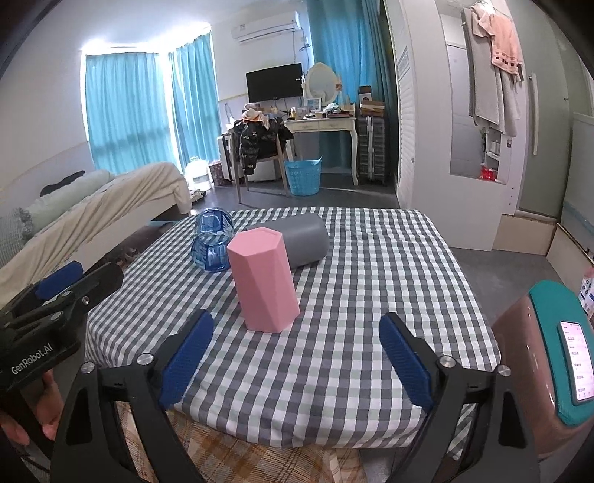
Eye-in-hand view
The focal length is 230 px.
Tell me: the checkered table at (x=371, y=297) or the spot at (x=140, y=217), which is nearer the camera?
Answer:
checkered table at (x=371, y=297)
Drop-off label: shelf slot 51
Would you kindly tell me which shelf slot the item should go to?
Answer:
It should go to shelf slot 51.
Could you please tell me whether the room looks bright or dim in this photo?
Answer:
The room looks bright.
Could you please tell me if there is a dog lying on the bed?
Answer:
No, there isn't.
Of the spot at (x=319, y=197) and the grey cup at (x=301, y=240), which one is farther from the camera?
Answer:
spot at (x=319, y=197)
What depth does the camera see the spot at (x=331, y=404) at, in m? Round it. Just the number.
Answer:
0.15
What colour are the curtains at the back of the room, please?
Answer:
Turquoise blue
